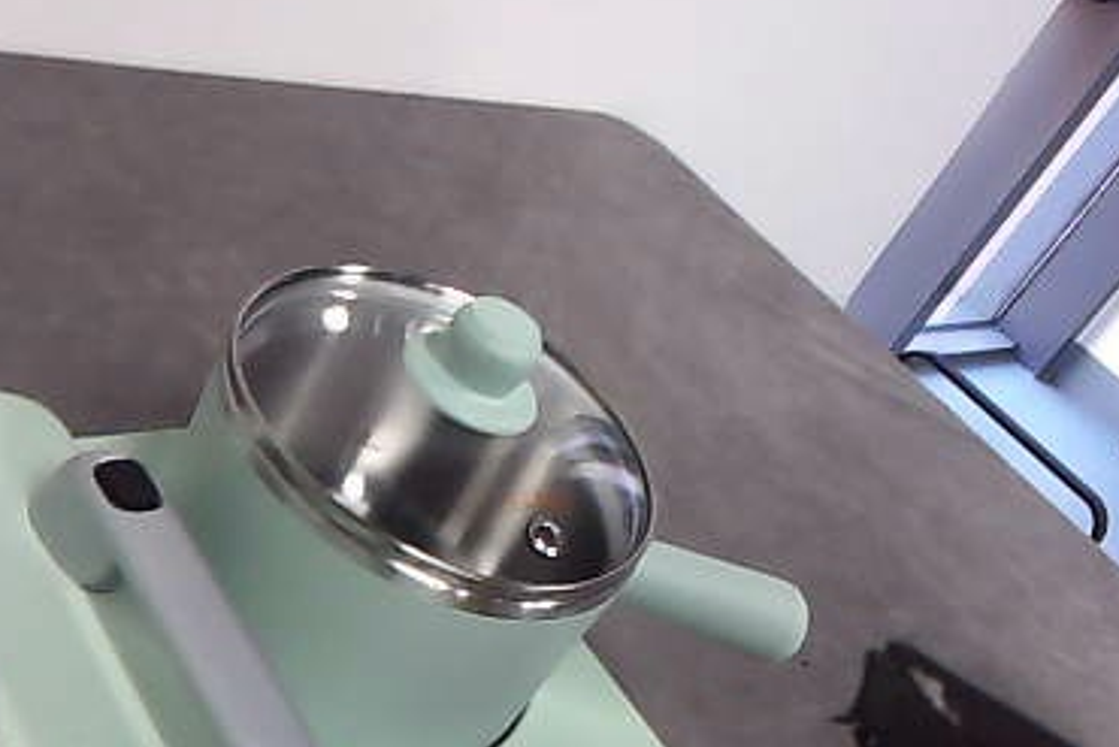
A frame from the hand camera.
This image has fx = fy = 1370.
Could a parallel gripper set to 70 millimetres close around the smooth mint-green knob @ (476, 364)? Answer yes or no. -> yes
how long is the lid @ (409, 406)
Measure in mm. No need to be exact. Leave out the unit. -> 155
